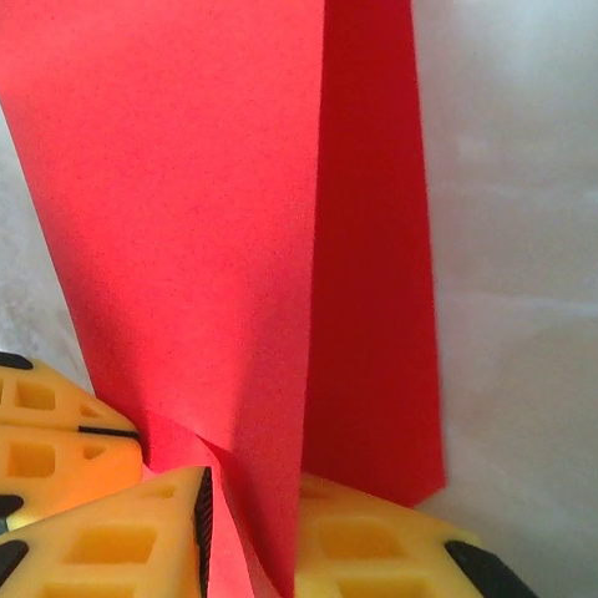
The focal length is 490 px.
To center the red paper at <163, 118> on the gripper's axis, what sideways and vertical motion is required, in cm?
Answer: Shift 1.3 cm to the left and 6.4 cm up.
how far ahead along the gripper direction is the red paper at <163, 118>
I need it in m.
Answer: It's 0.023 m.
